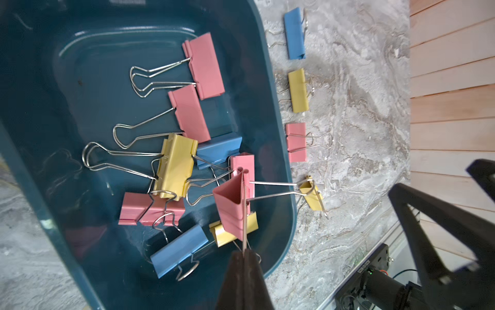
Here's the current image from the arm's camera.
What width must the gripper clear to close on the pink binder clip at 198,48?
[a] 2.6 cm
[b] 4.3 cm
[a] 2.6 cm
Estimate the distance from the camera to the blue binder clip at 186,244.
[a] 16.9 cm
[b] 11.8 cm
[a] 16.9 cm
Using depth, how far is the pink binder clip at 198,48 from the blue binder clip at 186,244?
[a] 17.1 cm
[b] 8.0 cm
[a] 17.1 cm
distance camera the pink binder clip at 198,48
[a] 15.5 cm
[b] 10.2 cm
[a] 15.5 cm
